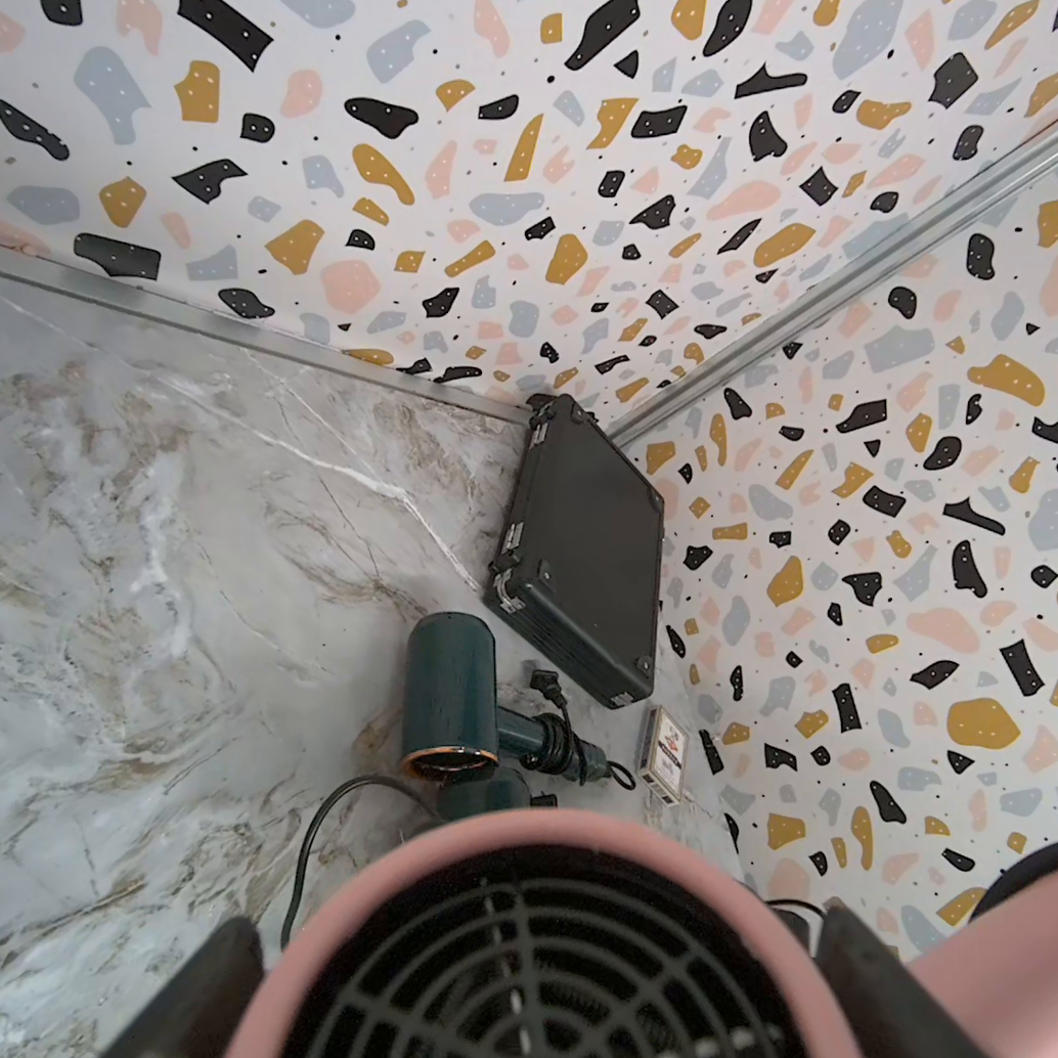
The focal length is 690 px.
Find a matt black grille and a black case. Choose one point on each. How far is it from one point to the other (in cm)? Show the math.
Matt black grille: at (541, 1006), depth ≈ 6.9 cm
Black case: at (575, 567), depth ≈ 69.4 cm
Difference in the image plane ≈ 4.9 cm
Depth difference = 69.4 - 6.9 = 62.5 cm
Straight-line distance = √(difference in the image plane² + depth difference²) = √(4.9² + 62.5²) = 62.7 cm
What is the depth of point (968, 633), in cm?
75.1
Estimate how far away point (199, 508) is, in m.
0.488
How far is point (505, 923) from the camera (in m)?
0.079
